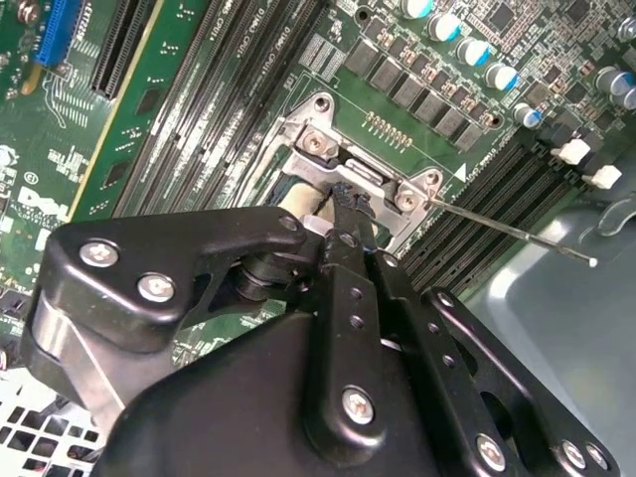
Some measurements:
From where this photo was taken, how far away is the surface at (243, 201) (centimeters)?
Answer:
16.5
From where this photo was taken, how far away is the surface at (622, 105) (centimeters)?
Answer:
14.7
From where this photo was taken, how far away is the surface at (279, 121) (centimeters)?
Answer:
14.9
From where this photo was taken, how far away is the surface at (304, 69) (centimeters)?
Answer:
14.0
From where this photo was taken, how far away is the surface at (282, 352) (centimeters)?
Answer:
7.4
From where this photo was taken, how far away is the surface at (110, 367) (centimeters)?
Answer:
6.3
